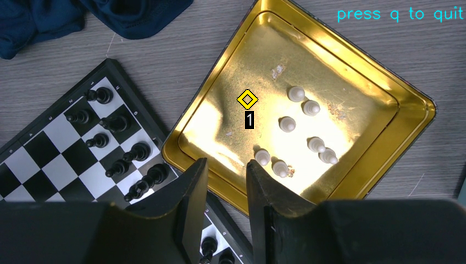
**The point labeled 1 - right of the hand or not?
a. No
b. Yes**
b

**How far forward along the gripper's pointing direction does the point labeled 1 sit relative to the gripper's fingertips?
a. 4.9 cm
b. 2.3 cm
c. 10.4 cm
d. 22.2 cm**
c

